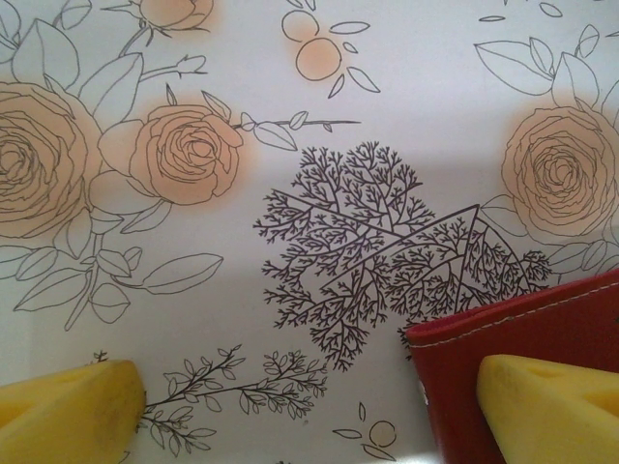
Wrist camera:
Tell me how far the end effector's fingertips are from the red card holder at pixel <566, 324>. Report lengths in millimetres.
62 mm
